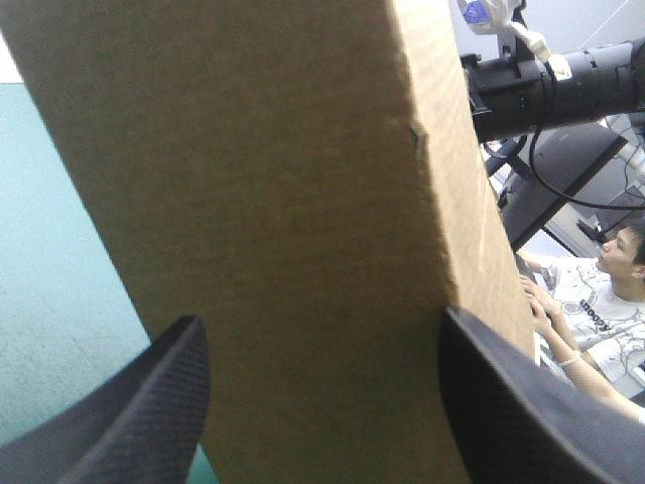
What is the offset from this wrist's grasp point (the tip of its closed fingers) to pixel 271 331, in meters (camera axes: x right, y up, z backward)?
(-0.014, 0.002, -0.011)

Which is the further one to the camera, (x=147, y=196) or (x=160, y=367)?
(x=147, y=196)

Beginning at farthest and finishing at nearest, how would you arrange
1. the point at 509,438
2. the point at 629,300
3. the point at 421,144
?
the point at 629,300 → the point at 421,144 → the point at 509,438

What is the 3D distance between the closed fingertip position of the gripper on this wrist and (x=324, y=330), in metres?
0.008

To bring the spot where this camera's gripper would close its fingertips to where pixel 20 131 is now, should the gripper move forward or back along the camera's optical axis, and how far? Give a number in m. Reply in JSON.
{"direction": "forward", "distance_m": 0.461}

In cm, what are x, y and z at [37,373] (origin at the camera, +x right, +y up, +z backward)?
(-21.7, -12.1, -38.9)

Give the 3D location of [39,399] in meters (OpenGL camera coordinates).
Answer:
(-0.208, -0.137, -0.376)

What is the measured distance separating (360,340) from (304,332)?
0.014 metres

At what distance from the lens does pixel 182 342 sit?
0.329 feet

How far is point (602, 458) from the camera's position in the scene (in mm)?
62

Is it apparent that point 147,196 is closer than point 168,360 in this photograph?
No

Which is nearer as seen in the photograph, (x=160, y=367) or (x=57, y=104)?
(x=160, y=367)

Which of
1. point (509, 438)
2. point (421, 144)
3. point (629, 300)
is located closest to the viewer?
point (509, 438)

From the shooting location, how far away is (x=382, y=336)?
124 mm

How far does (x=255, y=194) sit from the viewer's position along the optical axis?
118mm

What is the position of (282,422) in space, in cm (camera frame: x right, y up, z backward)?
(-1.0, -5.8, -14.1)

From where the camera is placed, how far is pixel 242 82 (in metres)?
0.108

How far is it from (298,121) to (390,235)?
33 mm

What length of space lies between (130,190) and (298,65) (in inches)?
2.10

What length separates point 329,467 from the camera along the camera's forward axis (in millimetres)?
143

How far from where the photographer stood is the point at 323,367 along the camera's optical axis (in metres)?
0.131

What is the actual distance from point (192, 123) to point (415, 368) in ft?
0.262

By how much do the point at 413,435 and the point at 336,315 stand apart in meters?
0.039

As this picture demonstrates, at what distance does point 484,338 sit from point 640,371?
188.7 centimetres

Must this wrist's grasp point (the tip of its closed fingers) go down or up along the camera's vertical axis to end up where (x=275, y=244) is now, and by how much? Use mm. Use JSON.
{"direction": "up", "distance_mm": 25}

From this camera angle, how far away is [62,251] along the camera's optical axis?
1.609ft

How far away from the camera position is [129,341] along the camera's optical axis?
46.2cm
